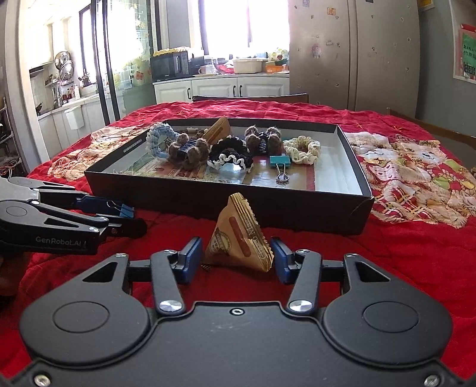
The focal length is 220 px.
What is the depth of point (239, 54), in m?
1.99
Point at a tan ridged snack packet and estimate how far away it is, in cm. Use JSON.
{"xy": [238, 242], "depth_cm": 15.0}
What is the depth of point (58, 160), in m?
0.39
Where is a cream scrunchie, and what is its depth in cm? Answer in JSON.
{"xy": [293, 145], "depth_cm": 30.1}
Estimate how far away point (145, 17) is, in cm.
173.9
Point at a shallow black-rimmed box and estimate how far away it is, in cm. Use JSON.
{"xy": [339, 206], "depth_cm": 16.6}
